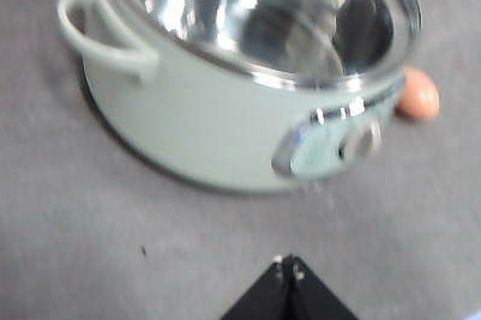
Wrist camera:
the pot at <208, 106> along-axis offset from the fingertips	215 mm
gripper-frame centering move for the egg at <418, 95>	Right: 131 mm, down: 54 mm
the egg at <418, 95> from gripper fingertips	447 mm
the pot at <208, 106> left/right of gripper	Left
